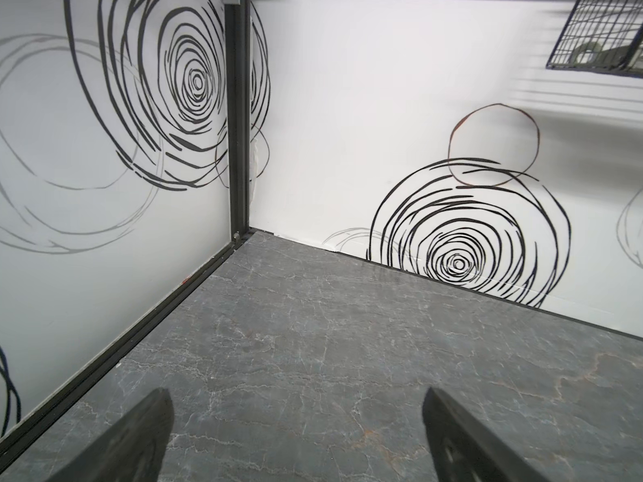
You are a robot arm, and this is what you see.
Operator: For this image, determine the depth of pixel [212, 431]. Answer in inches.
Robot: The depth is 9.3 inches.
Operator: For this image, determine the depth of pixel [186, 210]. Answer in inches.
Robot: The depth is 16.6 inches.
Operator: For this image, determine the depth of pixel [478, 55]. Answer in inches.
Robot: The depth is 16.0 inches.
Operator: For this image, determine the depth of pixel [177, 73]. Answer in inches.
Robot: The depth is 13.8 inches.
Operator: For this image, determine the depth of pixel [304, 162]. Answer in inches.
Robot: The depth is 20.9 inches.
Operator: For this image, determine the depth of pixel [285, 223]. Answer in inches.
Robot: The depth is 22.9 inches.
